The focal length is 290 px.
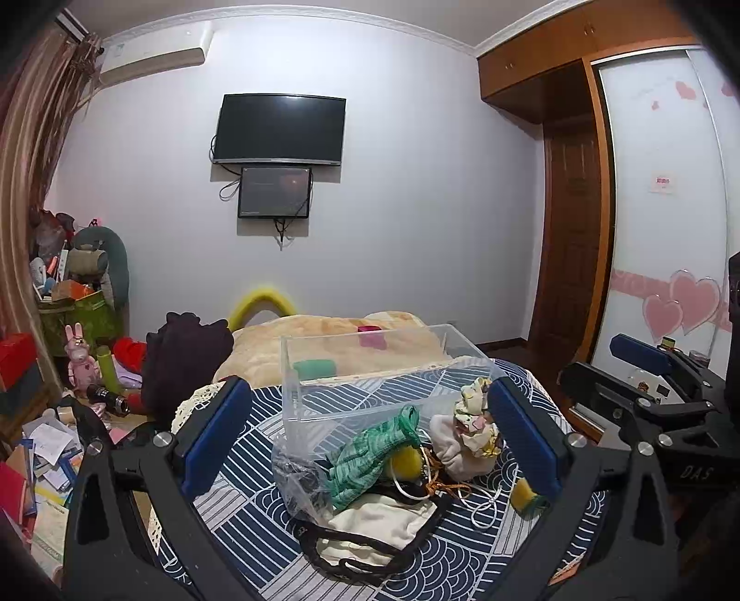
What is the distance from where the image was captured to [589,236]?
5.164ft

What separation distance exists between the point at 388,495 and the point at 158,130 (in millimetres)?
1954

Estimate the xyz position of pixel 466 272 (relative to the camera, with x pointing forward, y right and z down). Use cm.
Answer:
(198.7, 69.8, -19.2)

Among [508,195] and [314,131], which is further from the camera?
[508,195]

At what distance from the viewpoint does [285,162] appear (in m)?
1.37

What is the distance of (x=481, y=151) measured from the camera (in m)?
1.79

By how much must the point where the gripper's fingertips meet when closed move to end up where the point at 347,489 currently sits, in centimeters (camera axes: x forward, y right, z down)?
(7.0, -1.9, 12.5)

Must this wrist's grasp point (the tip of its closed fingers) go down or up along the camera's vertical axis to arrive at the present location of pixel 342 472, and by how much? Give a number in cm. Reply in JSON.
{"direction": "down", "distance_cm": 11.7}

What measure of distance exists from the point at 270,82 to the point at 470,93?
1434 millimetres

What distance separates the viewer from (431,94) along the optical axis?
157.2 centimetres

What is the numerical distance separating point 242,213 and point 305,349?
126.7cm

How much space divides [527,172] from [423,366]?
7.490 ft

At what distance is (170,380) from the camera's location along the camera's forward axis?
0.59 metres

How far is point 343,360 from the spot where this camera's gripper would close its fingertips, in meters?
0.28

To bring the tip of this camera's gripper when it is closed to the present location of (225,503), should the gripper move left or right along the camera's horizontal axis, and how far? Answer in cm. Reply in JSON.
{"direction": "left", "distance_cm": 13.9}

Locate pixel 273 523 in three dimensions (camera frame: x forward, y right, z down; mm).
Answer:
(190, -90, 207)

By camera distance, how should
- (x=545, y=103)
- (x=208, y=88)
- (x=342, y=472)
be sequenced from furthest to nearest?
(x=545, y=103), (x=208, y=88), (x=342, y=472)

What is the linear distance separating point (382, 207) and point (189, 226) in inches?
45.65

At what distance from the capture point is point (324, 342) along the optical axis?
0.39 m

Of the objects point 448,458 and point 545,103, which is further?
point 545,103

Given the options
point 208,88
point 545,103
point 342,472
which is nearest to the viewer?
point 342,472

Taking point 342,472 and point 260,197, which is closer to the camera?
point 342,472

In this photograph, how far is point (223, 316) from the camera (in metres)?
1.53

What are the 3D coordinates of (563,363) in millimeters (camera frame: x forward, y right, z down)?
(1803, 1498, 499)

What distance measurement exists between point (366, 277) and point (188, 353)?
122.8cm

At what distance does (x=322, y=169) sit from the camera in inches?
59.33

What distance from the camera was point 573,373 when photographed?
0.11 meters
